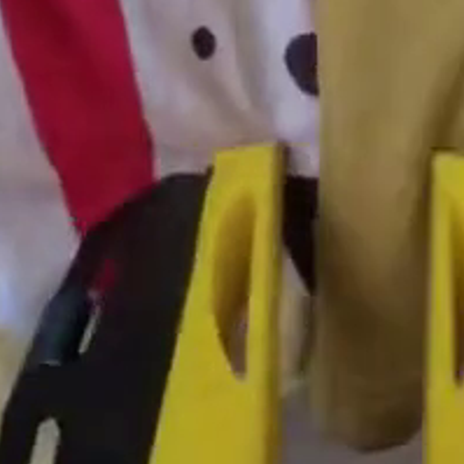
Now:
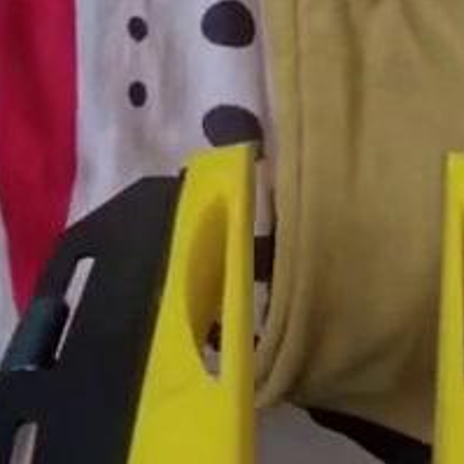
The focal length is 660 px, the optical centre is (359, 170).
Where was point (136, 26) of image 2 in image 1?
out of view
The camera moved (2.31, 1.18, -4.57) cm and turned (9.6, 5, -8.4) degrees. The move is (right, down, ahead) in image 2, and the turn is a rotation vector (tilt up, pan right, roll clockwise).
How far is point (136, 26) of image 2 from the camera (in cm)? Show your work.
Match in image 1: out of view, so can't triangulate
Estimated depth: about 19.9 cm
